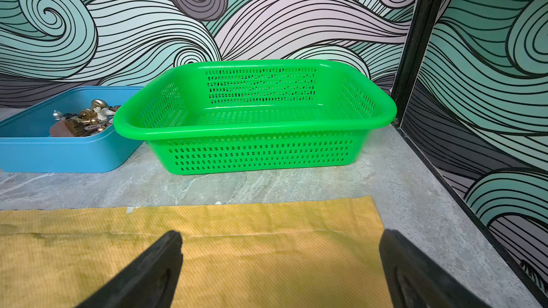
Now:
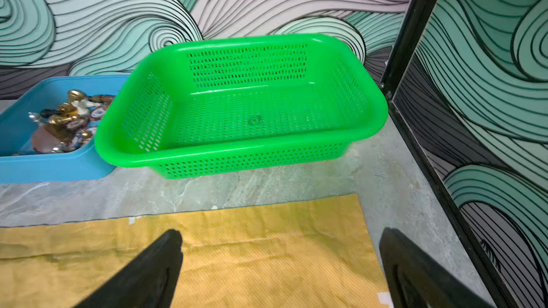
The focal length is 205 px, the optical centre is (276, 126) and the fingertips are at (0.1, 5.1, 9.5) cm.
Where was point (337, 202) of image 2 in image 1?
[349, 203]
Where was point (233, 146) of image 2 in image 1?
[243, 126]
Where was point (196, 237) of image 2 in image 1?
[196, 228]
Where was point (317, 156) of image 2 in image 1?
[327, 157]
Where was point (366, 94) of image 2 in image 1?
[374, 101]
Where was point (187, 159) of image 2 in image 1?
[198, 139]
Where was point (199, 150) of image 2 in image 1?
[210, 127]
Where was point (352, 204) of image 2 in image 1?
[366, 206]
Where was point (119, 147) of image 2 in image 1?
[135, 124]
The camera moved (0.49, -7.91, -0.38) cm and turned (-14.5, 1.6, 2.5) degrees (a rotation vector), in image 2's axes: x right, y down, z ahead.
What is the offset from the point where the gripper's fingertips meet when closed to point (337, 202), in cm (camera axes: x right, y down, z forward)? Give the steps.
Match in image 1: (349, 203)
Lens distortion: small
With the camera's turn undone = (349, 203) rotated by (14.5, -1.6, -2.5) degrees = (341, 145)
Parallax in y = 145 - 202 = -57 px
Pixels from centre = 145 - 126 = 19 px
Depth = (focal length * move down - pixels from centre * move ahead) / parallax = (205 * (-7.91) - 19 * (-0.38)) / (-57) = (-1621.55 - (-7.22)) / (-57) = -1614.33 / (-57) = 28.3 cm
Right of the camera ≈ 8.4 cm
Down from the camera ≈ 9.8 cm
Offset = (right, down, depth) - fingertips = (8.4, 9.8, 28.3) - (0.1, 5.1, 9.5) = (8.3, 4.7, 18.8) cm
Between the fingers? no
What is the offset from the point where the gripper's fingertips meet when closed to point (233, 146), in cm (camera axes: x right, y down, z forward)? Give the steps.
Match in image 1: (243, 126)
Lens distortion: small
With the camera's turn undone = (243, 126) rotated by (14.5, -1.6, -2.5) degrees = (235, 75)
Parallax in y = 75 - 146 = -71 px
Pixels from centre = 75 - 126 = -51 px
Depth = (focal length * move down - pixels from centre * move ahead) / parallax = (205 * (-7.91) - (-51) * (-0.38)) / (-71) = (-1621.55 - 19.38) / (-71) = -1640.93 / (-71) = 23.1 cm
Right of the camera ≈ -4.9 cm
Down from the camera ≈ 2.1 cm
Offset = (right, down, depth) - fingertips = (-4.9, 2.1, 23.1) - (0.1, 5.1, 9.5) = (-5.0, -3.0, 13.6) cm
Between the fingers? no
